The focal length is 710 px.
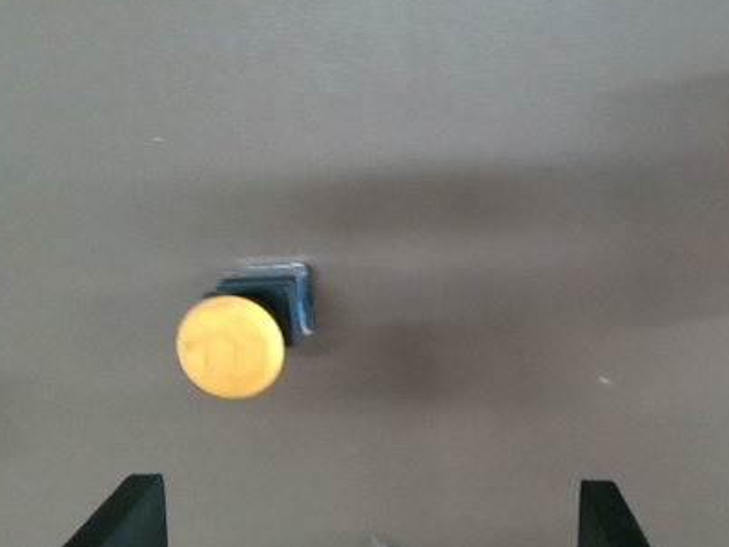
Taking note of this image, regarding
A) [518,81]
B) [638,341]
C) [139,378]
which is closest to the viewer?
[518,81]

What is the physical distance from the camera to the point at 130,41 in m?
0.317

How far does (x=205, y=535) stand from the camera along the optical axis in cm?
37.3

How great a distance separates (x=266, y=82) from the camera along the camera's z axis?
31.7 cm

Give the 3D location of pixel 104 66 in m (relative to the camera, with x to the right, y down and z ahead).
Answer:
(-0.116, -0.093, 0.321)

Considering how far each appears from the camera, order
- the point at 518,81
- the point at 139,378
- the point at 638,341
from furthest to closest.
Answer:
the point at 139,378 → the point at 638,341 → the point at 518,81

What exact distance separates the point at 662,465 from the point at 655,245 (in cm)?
11.3

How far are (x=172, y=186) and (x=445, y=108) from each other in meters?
0.130

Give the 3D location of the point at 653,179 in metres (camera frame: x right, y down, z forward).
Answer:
(0.133, -0.043, 0.312)

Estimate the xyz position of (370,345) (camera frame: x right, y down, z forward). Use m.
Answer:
(0.004, 0.034, 0.342)

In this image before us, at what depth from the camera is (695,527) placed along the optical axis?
1.150 feet

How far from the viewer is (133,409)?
36.0cm

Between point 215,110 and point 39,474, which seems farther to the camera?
point 39,474

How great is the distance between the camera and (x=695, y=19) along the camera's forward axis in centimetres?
29.4

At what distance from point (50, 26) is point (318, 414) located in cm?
21.6

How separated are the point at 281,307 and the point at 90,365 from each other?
0.383ft

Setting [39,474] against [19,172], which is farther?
[39,474]

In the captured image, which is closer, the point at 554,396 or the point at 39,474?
the point at 554,396

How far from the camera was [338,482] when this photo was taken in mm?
360

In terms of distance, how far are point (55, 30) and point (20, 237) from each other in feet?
0.319

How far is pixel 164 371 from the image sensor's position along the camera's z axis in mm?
354

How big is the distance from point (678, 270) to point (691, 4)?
4.74 inches

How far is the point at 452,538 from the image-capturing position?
362mm
